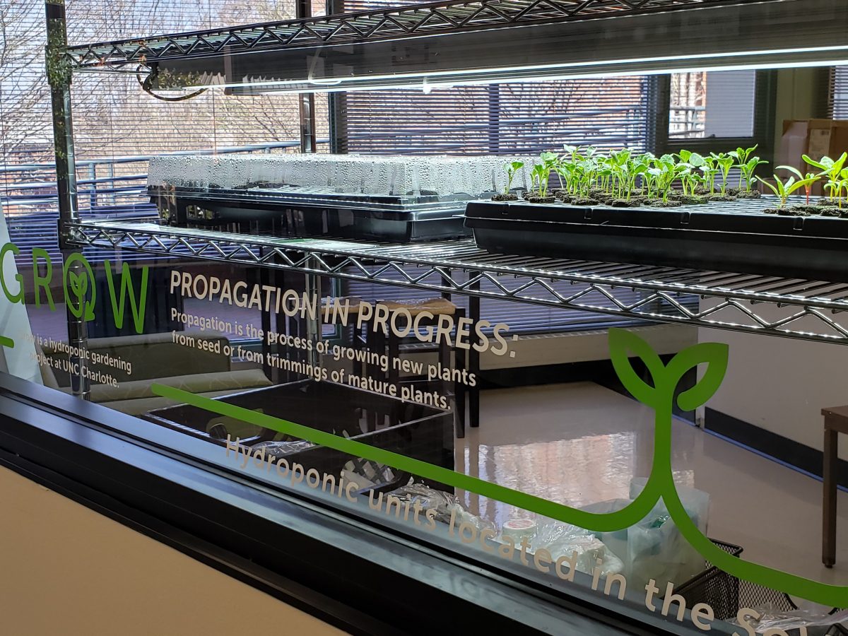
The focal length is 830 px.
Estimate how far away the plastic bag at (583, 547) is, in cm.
89.8
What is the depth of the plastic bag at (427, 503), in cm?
104.2
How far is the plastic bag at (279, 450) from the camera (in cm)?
123.8
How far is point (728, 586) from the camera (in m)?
0.776
